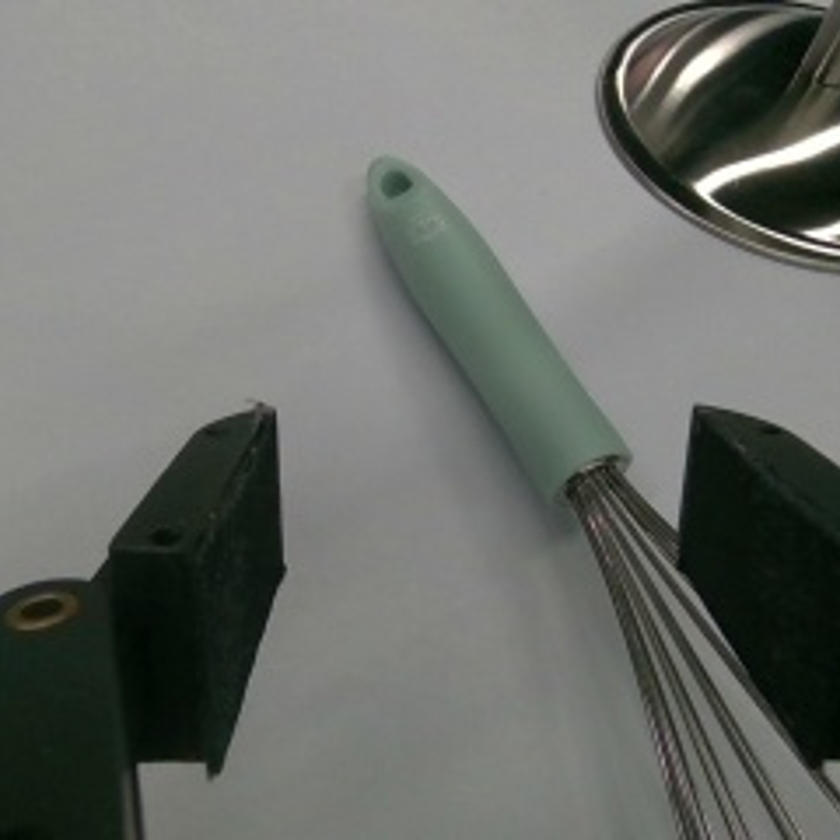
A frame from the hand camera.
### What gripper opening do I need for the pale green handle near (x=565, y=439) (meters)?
It measures about 0.02 meters.

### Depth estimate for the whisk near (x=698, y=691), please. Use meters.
Its depth is about 0.17 meters.

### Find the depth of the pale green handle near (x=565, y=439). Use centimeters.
I'd estimate 17 centimeters.

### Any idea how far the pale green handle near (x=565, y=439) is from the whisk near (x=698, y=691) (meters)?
Best guess: 0.06 meters.

